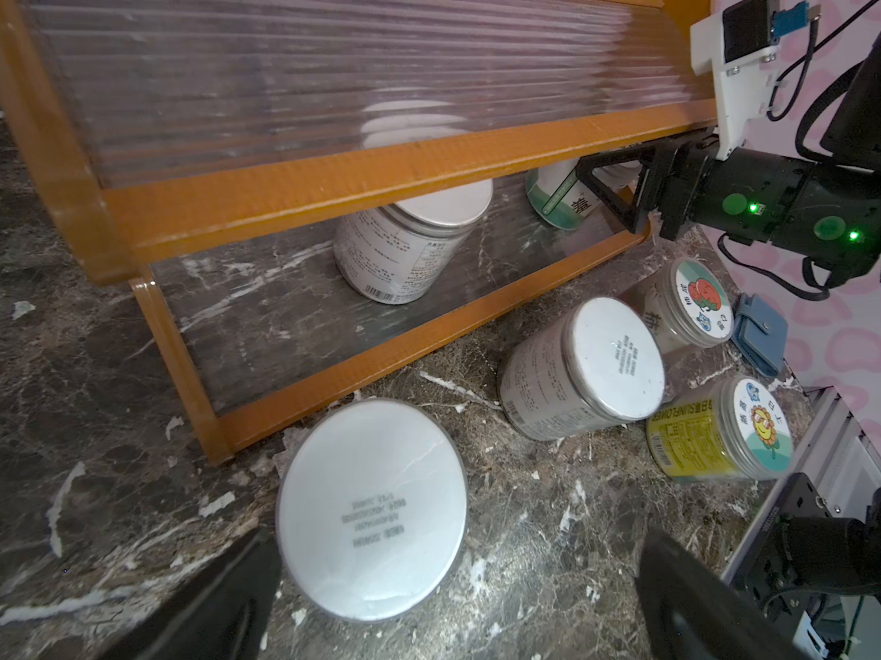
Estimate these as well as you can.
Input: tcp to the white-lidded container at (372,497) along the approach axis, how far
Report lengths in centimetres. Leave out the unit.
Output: 5.4
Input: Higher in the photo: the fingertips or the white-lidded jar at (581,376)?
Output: the white-lidded jar at (581,376)
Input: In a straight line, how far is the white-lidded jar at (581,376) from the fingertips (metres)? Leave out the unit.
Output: 0.172
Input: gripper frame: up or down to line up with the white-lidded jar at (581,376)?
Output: down
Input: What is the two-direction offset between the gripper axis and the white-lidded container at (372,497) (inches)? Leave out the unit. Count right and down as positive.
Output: (-1.4, 1.8)
